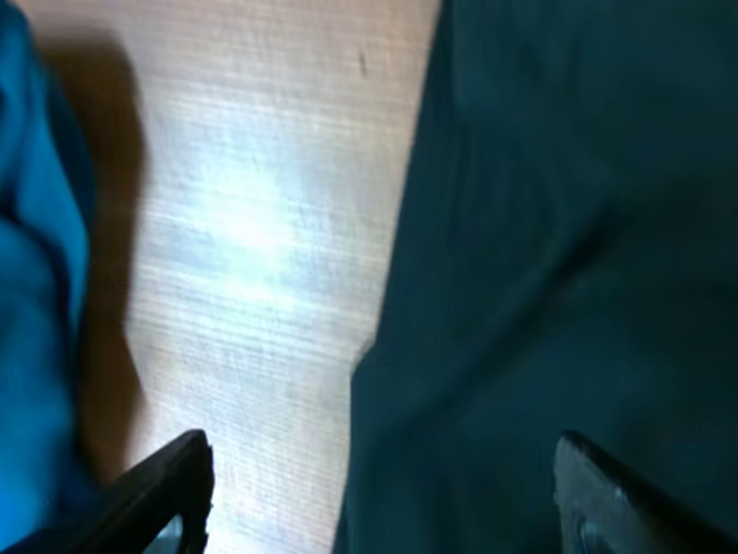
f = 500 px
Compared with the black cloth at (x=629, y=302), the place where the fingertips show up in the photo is lower.
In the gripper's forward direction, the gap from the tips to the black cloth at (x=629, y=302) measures 2.7 in.
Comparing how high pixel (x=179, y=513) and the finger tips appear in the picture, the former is lower.
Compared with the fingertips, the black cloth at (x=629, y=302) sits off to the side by 3.1 in right.
